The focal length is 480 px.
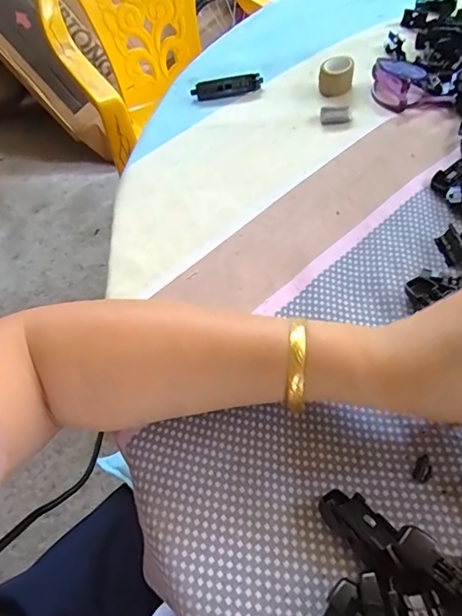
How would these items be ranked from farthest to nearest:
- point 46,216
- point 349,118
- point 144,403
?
1. point 46,216
2. point 349,118
3. point 144,403

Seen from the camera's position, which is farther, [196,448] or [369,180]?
[369,180]

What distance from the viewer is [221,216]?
40.6cm

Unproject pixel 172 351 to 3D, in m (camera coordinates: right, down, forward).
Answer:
(-0.033, 0.024, 0.267)

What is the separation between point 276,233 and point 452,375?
0.192m

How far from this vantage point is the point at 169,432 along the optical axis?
11.63 inches

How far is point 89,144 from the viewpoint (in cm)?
189.4

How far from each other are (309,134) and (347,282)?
18.5 cm

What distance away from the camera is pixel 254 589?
0.800ft

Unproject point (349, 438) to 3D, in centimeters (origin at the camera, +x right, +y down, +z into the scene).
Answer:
(7.1, 7.8, 28.6)

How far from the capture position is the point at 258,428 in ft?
0.952

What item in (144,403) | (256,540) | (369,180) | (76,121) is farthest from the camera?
(76,121)

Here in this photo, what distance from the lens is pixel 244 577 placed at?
0.247 m

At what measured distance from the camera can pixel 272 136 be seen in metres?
0.463

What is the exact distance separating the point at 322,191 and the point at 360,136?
0.296 ft

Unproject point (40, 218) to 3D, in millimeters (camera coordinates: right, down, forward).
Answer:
(-671, -316, 1686)

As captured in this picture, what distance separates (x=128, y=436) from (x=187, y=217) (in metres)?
0.194

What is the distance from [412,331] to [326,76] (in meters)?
0.356

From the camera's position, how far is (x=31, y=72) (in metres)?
1.764

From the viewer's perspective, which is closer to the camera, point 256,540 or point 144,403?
point 256,540

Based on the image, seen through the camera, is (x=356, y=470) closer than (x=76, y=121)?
Yes

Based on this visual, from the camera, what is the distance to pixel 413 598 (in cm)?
22.6

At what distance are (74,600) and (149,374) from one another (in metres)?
0.301
